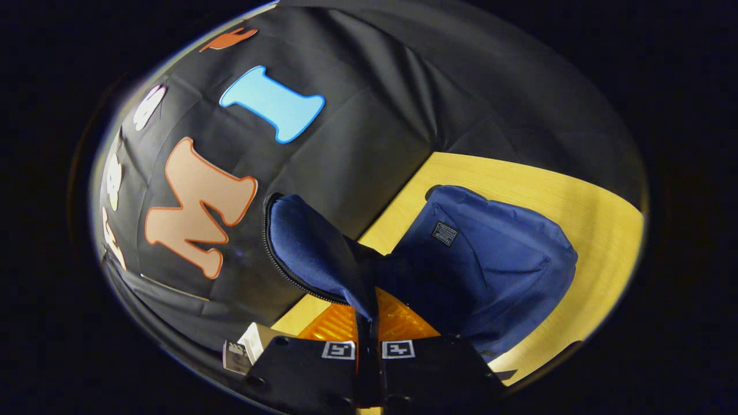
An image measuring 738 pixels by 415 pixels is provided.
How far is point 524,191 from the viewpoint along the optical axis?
25.0 cm

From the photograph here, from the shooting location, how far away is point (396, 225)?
1.581 ft

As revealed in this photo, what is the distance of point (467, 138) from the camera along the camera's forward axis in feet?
1.654

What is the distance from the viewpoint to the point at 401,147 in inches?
19.56

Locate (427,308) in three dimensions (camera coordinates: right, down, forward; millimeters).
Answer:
(73, 133, 189)

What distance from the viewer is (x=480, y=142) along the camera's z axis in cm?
49.9

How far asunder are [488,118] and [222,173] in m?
0.807

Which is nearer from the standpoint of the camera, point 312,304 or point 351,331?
point 351,331

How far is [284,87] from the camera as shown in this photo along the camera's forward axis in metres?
0.307

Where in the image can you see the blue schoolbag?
(490, 265)

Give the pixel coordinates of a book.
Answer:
(243,353)

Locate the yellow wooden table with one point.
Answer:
(588, 202)

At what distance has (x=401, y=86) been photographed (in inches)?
15.65

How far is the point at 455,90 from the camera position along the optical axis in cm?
41.1

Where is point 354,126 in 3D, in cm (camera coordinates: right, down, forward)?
(-3.5, -24.8, 41.5)

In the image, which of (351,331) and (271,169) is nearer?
(351,331)

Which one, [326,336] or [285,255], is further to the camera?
[285,255]

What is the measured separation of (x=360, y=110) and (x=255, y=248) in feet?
1.621

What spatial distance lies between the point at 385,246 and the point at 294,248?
376mm

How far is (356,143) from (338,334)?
0.454m
